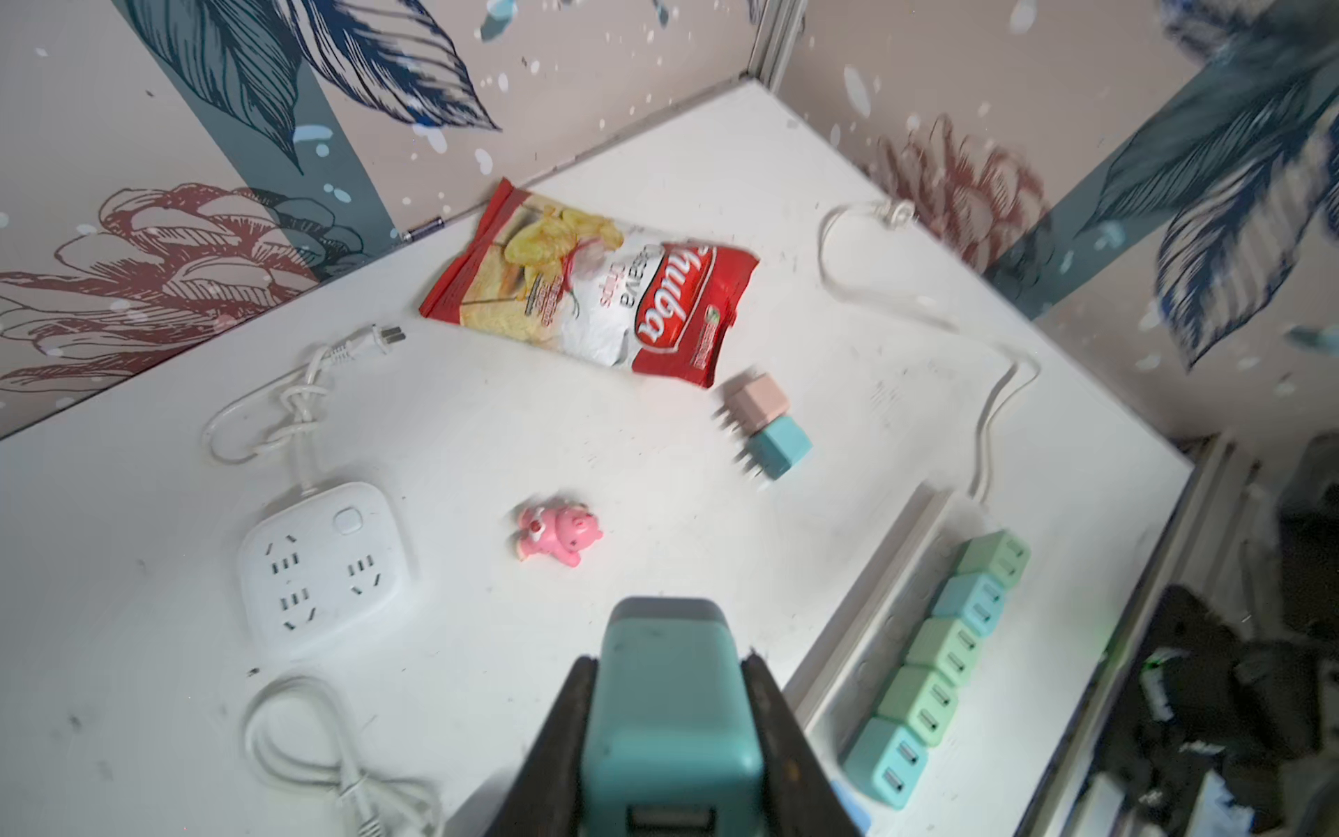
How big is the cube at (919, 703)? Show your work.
Actual size ≈ 4.1 cm
Edges: (906, 727), (938, 672)
Size in pixels = √((938 - 906)² + (727 - 672)²) = 64 px
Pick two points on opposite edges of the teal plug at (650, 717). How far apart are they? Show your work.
Actual size ≈ 2.4 cm
Edges: (588, 717), (752, 717)
Size in pixels = 752 - 588 = 164 px
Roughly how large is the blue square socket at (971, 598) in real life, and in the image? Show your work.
Actual size ≈ 4.0 cm
Edges: (962, 621), (984, 572)
Size in pixels = √((984 - 962)² + (621 - 572)²) = 54 px
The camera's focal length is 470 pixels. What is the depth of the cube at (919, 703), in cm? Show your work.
Distance = focal length · actual size / size in pixels = 470 · 4.1 / 64 = 30.1 cm
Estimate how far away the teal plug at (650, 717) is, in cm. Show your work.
Distance = focal length · actual size / size in pixels = 470 · 2.4 / 164 = 6.9 cm
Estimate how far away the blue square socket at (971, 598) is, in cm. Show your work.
Distance = focal length · actual size / size in pixels = 470 · 4.0 / 54 = 34.8 cm
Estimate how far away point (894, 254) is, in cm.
58.1
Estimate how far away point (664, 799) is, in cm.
6.4
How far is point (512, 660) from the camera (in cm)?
35.0
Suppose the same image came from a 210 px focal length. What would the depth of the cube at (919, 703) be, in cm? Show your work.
Distance = focal length · actual size / size in pixels = 210 · 4.1 / 64 = 13.5 cm
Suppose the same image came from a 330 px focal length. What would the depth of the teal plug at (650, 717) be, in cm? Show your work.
Distance = focal length · actual size / size in pixels = 330 · 2.4 / 164 = 4.8 cm
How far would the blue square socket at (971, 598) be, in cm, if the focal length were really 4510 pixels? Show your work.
Distance = focal length · actual size / size in pixels = 4510 · 4.0 / 54 = 334.1 cm
